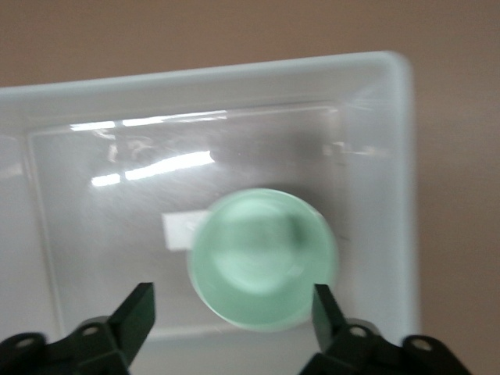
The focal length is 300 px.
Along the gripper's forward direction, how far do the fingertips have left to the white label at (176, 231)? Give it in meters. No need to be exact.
0.13 meters
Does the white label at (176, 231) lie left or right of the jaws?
left
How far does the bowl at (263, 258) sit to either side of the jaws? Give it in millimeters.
right 21 millimeters
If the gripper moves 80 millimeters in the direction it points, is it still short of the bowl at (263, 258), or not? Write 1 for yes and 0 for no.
1
